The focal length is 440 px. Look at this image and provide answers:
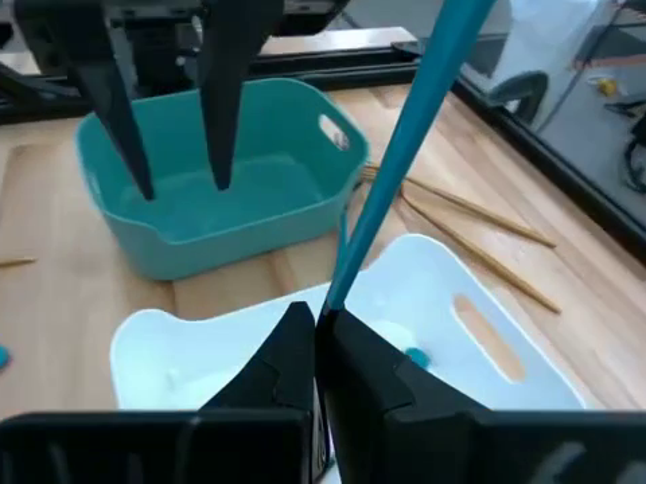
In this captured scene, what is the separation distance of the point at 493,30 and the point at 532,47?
4.073 feet

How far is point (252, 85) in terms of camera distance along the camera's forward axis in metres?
0.385

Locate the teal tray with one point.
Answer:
(211, 192)

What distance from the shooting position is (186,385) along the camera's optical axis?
0.879 feet

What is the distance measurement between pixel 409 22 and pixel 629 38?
1491mm

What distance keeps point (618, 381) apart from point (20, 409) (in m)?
0.390

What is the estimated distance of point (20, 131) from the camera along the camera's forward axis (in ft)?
1.408

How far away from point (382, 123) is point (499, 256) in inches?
8.45

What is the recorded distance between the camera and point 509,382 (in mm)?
250

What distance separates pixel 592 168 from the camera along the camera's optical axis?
202.9cm

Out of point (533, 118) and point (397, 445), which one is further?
point (533, 118)

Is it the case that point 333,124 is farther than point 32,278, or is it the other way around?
point 333,124

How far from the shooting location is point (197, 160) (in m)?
0.400

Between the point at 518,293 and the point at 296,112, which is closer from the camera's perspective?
the point at 518,293

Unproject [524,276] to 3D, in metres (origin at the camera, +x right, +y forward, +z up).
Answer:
(0.164, 0.375, -0.028)

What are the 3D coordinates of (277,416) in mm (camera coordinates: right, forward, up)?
(-4, 35, -14)

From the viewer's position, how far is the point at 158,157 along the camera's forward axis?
37.9 cm

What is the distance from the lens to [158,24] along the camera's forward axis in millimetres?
438
